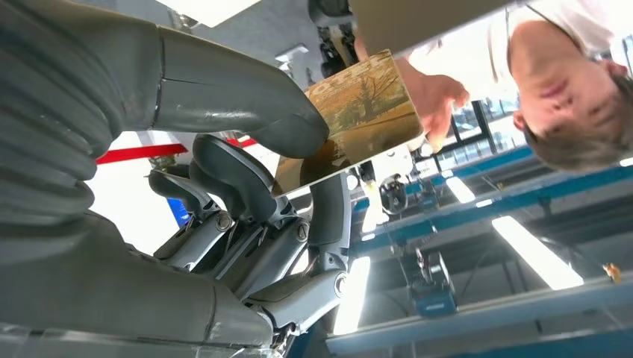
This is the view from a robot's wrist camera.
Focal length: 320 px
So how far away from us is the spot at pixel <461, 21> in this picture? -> 26.0 cm
